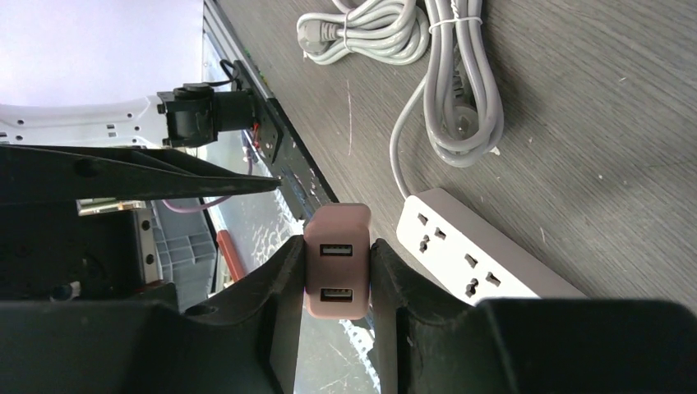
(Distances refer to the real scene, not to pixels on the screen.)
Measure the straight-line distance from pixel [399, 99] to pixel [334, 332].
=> 0.346 meters or so.
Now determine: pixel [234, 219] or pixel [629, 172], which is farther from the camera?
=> Pixel [234, 219] lies farther out.
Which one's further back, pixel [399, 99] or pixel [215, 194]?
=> Pixel [399, 99] lies farther out.
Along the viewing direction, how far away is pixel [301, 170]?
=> Around 0.502 meters.
